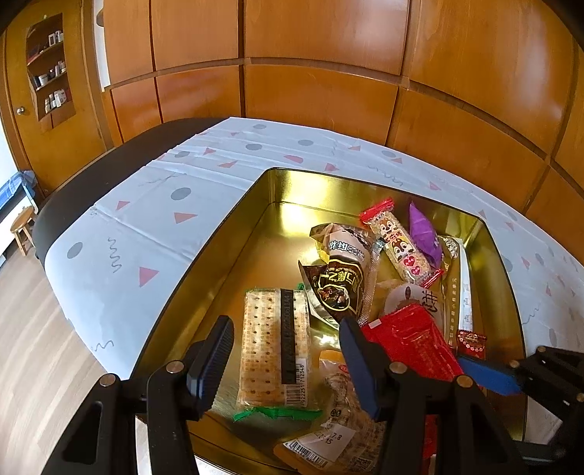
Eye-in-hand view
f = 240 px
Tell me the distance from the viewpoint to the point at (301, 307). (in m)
0.171 metres
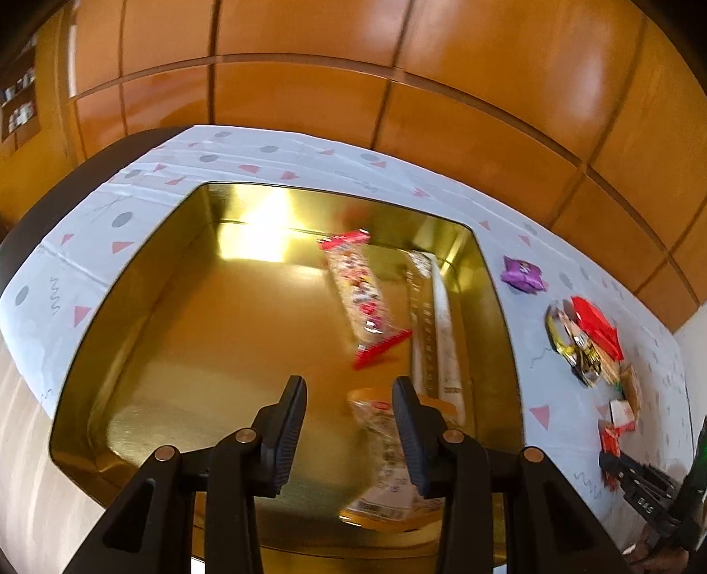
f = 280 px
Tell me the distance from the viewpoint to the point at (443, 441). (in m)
0.070 metres
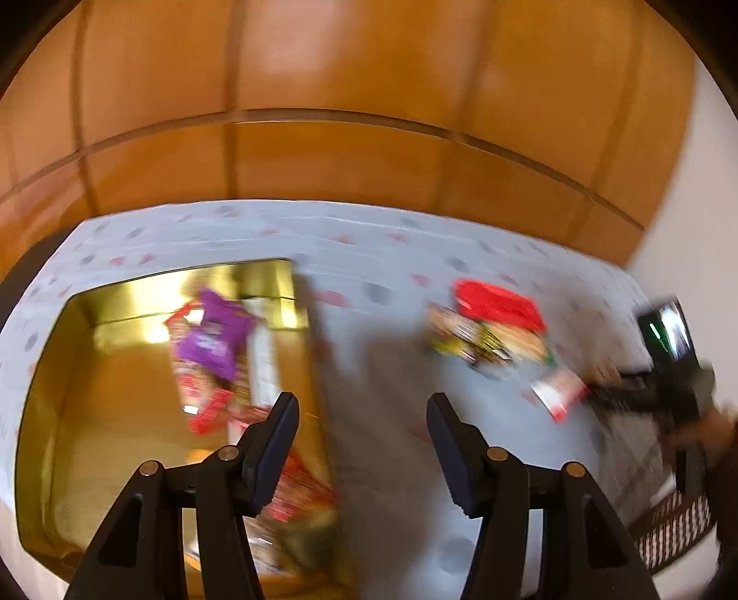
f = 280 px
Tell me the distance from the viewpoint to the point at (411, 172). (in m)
0.447 metres
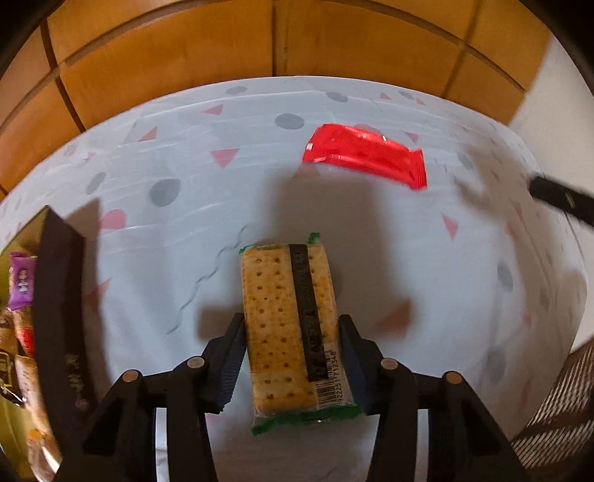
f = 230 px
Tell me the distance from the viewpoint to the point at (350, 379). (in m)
0.082 metres
